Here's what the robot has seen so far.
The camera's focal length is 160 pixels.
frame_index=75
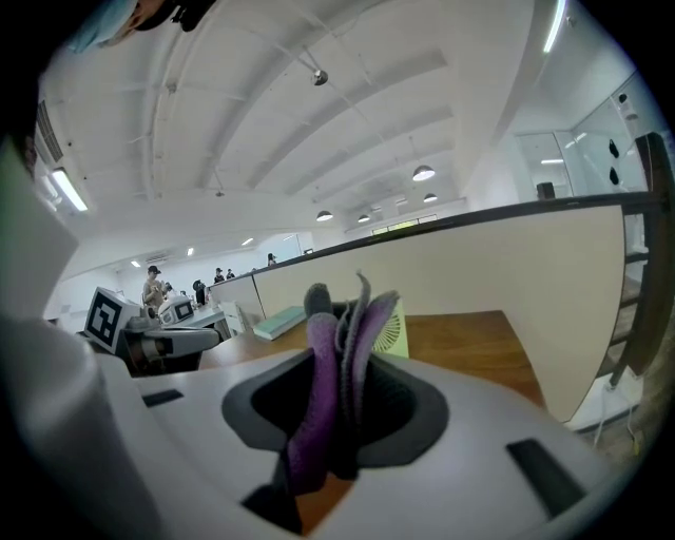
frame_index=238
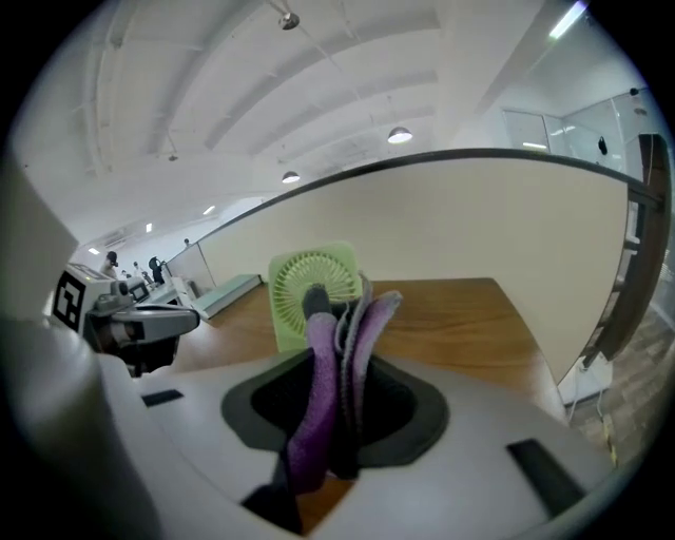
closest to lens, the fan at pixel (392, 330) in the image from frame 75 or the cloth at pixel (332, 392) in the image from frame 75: cloth
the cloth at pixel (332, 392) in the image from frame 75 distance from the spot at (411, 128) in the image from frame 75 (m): 4.62
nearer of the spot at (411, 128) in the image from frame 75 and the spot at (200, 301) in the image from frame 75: spot at (200, 301) in the image from frame 75
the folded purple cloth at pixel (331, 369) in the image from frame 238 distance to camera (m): 0.09
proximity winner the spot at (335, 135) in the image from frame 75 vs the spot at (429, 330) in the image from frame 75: spot at (429, 330) in the image from frame 75
